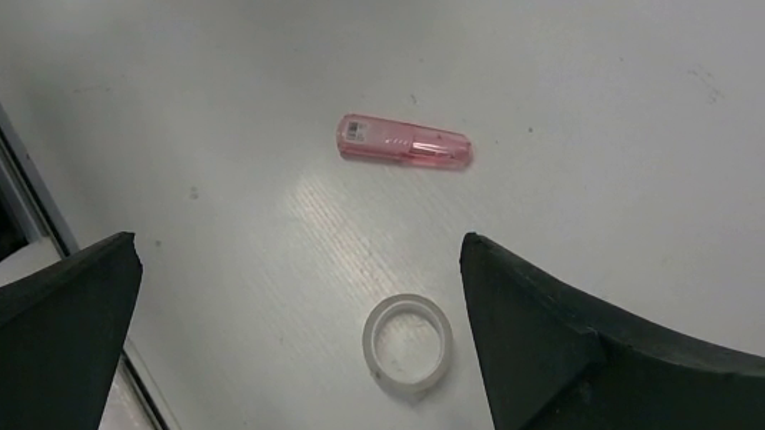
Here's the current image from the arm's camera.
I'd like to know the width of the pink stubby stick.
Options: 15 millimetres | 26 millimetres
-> 26 millimetres
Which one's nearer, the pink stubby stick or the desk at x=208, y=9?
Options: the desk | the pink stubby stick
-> the pink stubby stick
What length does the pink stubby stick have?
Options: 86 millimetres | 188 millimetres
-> 86 millimetres
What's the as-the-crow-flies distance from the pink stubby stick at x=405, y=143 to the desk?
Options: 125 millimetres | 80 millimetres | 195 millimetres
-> 195 millimetres
